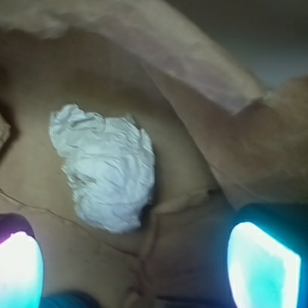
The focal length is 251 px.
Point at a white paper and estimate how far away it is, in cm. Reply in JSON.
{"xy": [105, 169], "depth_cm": 10.0}
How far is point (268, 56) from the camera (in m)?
0.133
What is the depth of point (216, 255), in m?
0.128
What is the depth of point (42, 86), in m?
0.151
